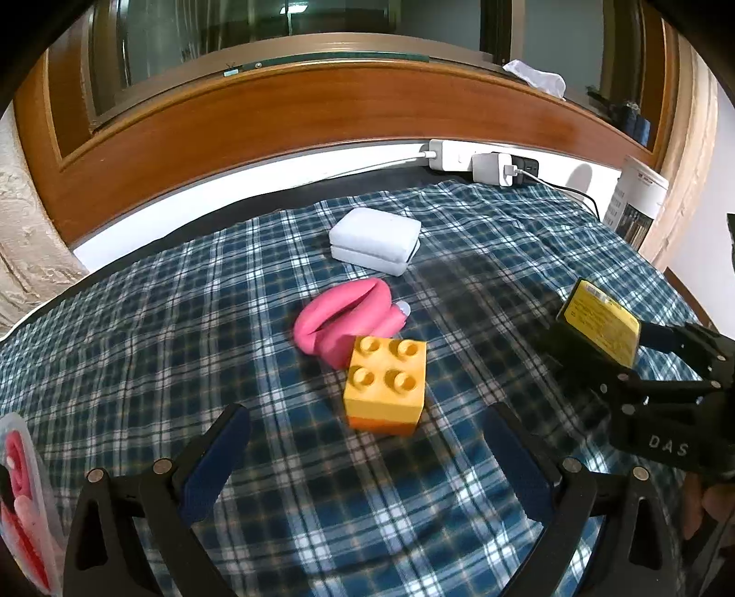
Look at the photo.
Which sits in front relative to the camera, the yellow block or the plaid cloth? The yellow block.
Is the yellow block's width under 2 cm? Nope.
